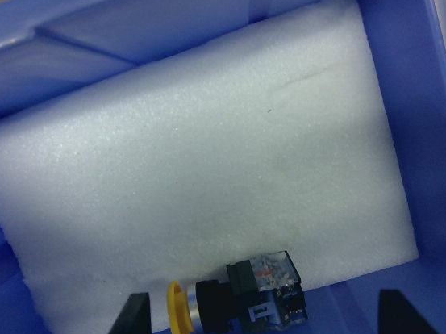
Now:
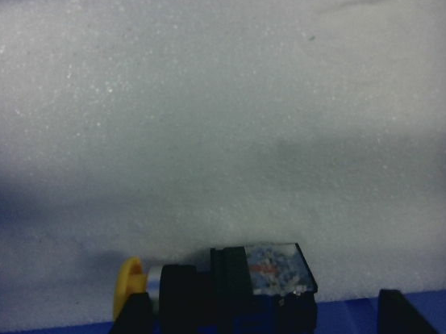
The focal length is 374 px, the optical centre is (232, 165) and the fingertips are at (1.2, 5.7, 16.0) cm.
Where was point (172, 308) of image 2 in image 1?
[207, 311]
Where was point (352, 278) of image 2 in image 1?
[330, 268]
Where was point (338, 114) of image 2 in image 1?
[297, 158]
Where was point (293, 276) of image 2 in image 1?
[284, 274]
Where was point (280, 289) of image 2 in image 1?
[276, 284]
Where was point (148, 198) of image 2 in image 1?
[176, 237]
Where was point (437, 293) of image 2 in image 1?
[393, 268]
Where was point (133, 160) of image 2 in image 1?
[161, 213]
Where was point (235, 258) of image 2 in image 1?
[244, 269]
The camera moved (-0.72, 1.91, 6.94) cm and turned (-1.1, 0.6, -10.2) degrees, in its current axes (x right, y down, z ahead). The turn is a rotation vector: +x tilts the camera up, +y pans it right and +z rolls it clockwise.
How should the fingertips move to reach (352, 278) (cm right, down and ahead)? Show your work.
In image 1: (330, 268)
Lens distortion: small
Corrected for the turn = (330, 268) rotated by (1.1, -0.6, 10.2) degrees = (306, 275)
Parallax in x = 306 - 352 = -46 px
Pixels from centre = 306 - 232 = 74 px
Depth = (focal length * move right - pixels from centre * move ahead) / parallax = (374 * (-0.72) - 74 * 6.94) / (-46) = (-269.28 - 513.56) / (-46) = -782.84 / (-46) = 17.0 cm
Right of the camera = (x - centre x) * depth / focal length = (352 - 232) * 17.0 / 374 = 5.5 cm
Down from the camera = (y - centre y) * depth / focal length = (278 - 165) * 17.0 / 374 = 5.1 cm
From the fingertips = (right, down, depth) - fingertips = (5.5, 5.1, 17.0) - (1.2, 5.7, 16.0) = (4.3, -0.6, 1.0) cm
Between the fingers? maybe
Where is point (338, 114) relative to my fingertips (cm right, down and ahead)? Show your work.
In image 1: (297, 158)
Lens distortion: small
Corrected for the turn = (297, 158) rotated by (1.1, -0.6, 10.2) degrees = (294, 162)
Parallax in y = 162 - 114 = 48 px
Pixels from centre = 162 - 165 = -3 px
Depth = (focal length * move down - pixels from centre * move ahead) / parallax = (374 * 1.91 - (-3) * 6.94) / 48 = (714.34 - (-20.82)) / 48 = 735.16 / 48 = 15.3 cm
Right of the camera = (x - centre x) * depth / focal length = (338 - 232) * 15.3 / 374 = 4.3 cm
Down from the camera = (y - centre y) * depth / focal length = (114 - 165) * 15.3 / 374 = -2.1 cm
From the fingertips = (right, down, depth) - fingertips = (4.3, -2.1, 15.3) - (1.2, 5.7, 16.0) = (3.1, -7.8, -0.7) cm
Between the fingers? no
